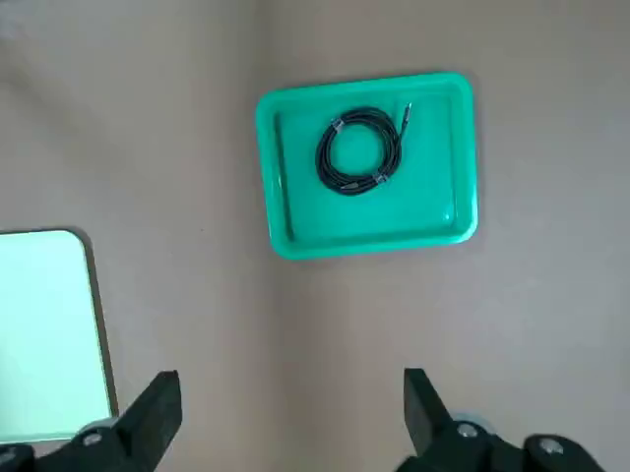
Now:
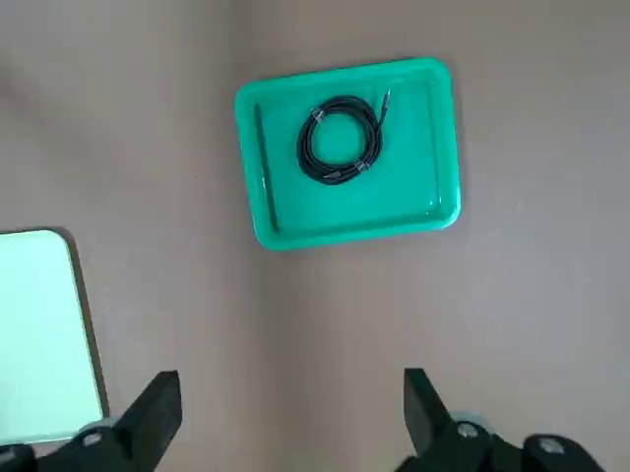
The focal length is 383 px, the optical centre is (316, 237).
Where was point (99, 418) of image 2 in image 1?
[105, 418]
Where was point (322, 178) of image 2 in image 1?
[339, 189]
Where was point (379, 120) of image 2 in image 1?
[399, 133]
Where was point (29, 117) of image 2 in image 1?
[50, 117]
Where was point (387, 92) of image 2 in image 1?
[408, 106]
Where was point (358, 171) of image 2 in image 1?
[376, 183]
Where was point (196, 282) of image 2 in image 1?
[209, 287]
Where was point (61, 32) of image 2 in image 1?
[86, 35]
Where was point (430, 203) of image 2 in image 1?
[447, 217]
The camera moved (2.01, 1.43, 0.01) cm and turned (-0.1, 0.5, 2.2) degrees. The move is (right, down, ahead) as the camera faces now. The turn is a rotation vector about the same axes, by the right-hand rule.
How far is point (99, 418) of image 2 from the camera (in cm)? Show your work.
Same point in image 1: (105, 418)
Lens distortion: small
With the camera's turn undone = (105, 418) rotated by (0.1, -0.5, -2.2) degrees = (108, 426)
Disparity in x = 108 - 99 = 9 px, too small to triangulate
Depth by eye ≈ 68.1 cm
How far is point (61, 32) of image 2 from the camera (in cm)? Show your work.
Same point in image 1: (86, 35)
Lens distortion: small
With the camera's turn undone = (86, 35) rotated by (0.1, -0.5, -2.2) degrees = (74, 42)
Disparity in x = 74 - 61 = 13 px
Pixels from centre = 74 - 316 = -242 px
Depth = (focal length * move right - pixels from centre * move ahead) / disparity = (383 * 2.01 - (-242) * 0.01) / 13 = (769.83 - (-2.42)) / 13 = 772.25 / 13 = 59.4 cm
